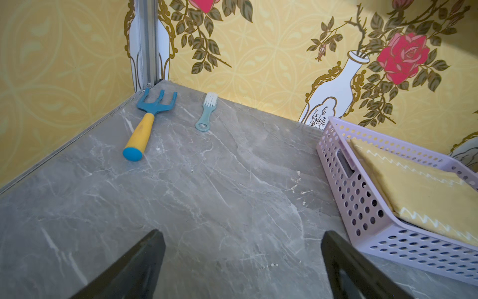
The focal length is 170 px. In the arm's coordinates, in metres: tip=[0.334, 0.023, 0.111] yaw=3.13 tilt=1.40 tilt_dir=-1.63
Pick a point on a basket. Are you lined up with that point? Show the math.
Basket: pixel (381, 235)
Going straight down, the gripper lands at: (210, 296)
Error right in the picture ~ 0.196 m
Error up in the picture ~ 0.055 m
Picture right, in the arm's axes = (cos(yaw), sin(yaw)) = (cos(3.13), sin(3.13)) = (-1.000, 0.012)
Picture up, in the arm's axes = (-sin(yaw), cos(yaw)) = (-0.012, -1.000)
Move = error right * picture right + error up * picture up = 0.196 * (-1.000, 0.012) + 0.055 * (-0.012, -1.000) = (-0.197, -0.053) m
New position = tip + move = (0.334, 0.023) + (-0.197, -0.053) = (0.137, -0.030) m
Length of the move = sqrt((-0.197)**2 + (-0.053)**2) = 0.204 m
Lined up (within 0.02 m)? 0.204 >= 0.02, so no
